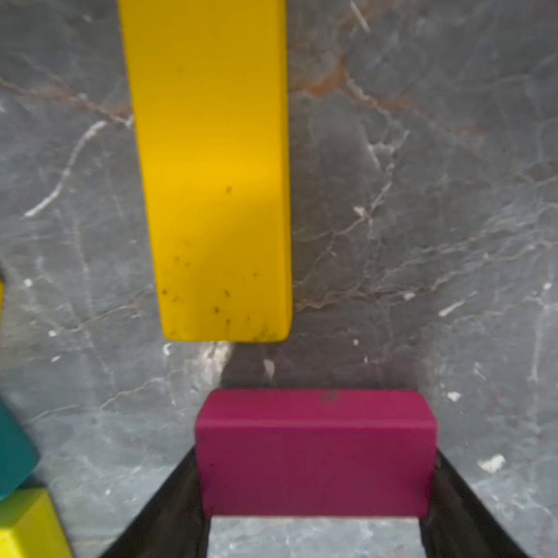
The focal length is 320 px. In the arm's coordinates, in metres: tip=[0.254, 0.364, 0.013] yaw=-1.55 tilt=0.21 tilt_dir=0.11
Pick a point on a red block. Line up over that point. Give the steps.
Red block: pixel (298, 453)
Going straight down, the gripper lands at: (327, 456)
Offset right in the image ≈ -0.007 m
Offset up in the image ≈ 0.012 m
Image right, in the arm's axes = (cos(yaw), sin(yaw)) = (cos(-1.55), sin(-1.55)) = (0.021, -1.000)
Image up, in the arm's axes = (-sin(yaw), cos(yaw)) = (1.000, 0.021)
Move = offset right × image right + offset up × image up = -0.007 × (0.021, -1.000) + 0.012 × (1.000, 0.021) = (0.012, 0.007) m
Target = tip + move = (0.254, 0.364) + (0.012, 0.007) = (0.266, 0.371) m
Distance to move = √(0.012² + 0.007²) = 0.014 m
Lined up before moving (within 0.02 m)? 0.014 < 0.02, so yes
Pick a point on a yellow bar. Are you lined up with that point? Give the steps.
Yellow bar: pixel (204, 48)
Going straight down, the gripper lands at: (327, 456)
Offset right in the image ≈ -0.023 m
Offset up in the image ≈ 0.095 m
Image right, in the arm's axes = (cos(yaw), sin(yaw)) = (cos(-1.55), sin(-1.55)) = (0.021, -1.000)
Image up, in the arm's axes = (-sin(yaw), cos(yaw)) = (1.000, 0.021)
Move = offset right × image right + offset up × image up = -0.023 × (0.021, -1.000) + 0.095 × (1.000, 0.021) = (0.095, 0.025) m
Target = tip + move = (0.254, 0.364) + (0.095, 0.025) = (0.349, 0.389) m
Distance to move = √(0.095² + 0.025²) = 0.098 m
Lined up (within 0.02 m)? 0.098 ≥ 0.02, so no
